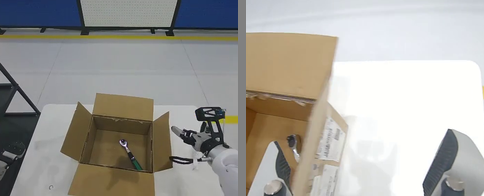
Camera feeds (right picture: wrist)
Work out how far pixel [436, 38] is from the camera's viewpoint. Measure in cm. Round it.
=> Roughly 132 centimeters
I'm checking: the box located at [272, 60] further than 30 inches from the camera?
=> No
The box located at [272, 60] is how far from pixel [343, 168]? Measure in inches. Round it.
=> Roughly 11 inches
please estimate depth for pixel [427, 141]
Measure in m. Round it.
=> Roughly 0.40 meters
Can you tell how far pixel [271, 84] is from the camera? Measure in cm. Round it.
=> Roughly 33 centimeters
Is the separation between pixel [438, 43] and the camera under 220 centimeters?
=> Yes
